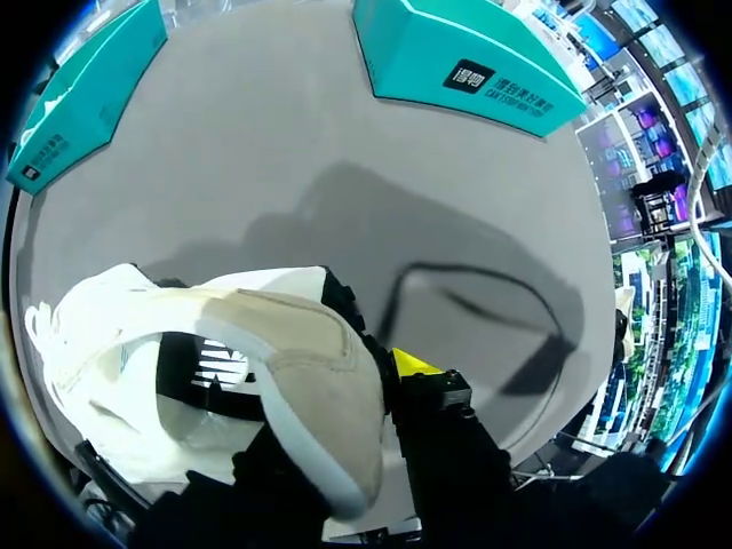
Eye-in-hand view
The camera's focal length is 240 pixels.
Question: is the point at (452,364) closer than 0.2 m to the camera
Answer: no

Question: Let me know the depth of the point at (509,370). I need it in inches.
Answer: approx. 10.4 in

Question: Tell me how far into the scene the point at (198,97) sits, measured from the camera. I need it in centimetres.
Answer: approx. 20.4 cm

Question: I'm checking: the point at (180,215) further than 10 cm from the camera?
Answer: yes

